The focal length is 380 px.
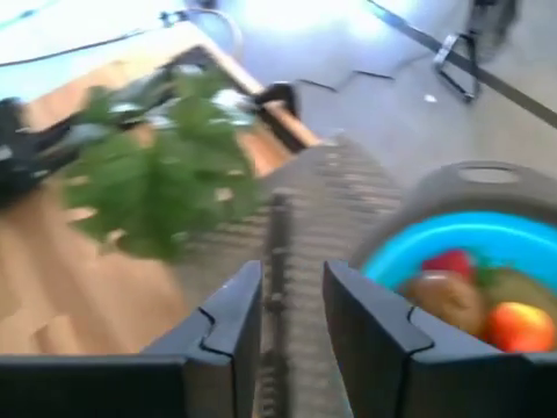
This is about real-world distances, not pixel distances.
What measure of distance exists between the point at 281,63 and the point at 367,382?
1977mm

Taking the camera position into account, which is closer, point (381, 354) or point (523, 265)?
point (381, 354)

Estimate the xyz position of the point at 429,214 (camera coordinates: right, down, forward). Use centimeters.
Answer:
(9.9, 0.3, 25.0)

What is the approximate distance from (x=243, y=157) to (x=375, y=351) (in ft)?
0.872

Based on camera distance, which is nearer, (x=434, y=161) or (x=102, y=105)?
(x=102, y=105)

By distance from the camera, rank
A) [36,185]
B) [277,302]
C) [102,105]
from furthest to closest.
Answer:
[36,185]
[102,105]
[277,302]

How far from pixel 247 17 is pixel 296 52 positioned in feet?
1.394

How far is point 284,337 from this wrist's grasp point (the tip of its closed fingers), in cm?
18.4

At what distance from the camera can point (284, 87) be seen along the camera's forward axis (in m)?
0.562

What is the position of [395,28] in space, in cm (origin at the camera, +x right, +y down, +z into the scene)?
(60.2, -93.5, 196.1)

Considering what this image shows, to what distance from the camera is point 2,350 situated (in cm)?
42.5

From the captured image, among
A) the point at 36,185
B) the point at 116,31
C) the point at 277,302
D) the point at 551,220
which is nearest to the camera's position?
the point at 551,220

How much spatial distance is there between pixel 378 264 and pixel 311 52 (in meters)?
1.868

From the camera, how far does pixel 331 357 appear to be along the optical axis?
0.877 ft

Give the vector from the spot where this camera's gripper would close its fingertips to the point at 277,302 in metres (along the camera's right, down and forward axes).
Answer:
(-0.007, 0.053, 0.180)

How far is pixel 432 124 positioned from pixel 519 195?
1.510 m

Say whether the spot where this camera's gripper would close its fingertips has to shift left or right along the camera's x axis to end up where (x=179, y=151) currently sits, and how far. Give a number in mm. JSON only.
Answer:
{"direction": "left", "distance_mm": 82}

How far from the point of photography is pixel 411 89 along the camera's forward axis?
5.666ft

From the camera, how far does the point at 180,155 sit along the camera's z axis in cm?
28.4

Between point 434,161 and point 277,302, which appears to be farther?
point 434,161

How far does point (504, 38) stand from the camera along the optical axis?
1.622 meters

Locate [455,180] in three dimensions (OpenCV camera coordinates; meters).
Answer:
(0.113, -0.018, 0.245)

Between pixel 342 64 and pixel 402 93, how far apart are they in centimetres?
33.4

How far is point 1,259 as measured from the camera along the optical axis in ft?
1.591

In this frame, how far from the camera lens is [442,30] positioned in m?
1.907

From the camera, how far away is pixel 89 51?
2.038 m

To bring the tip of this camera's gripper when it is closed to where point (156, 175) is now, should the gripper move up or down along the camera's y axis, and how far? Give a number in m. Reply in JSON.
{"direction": "up", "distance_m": 0.044}
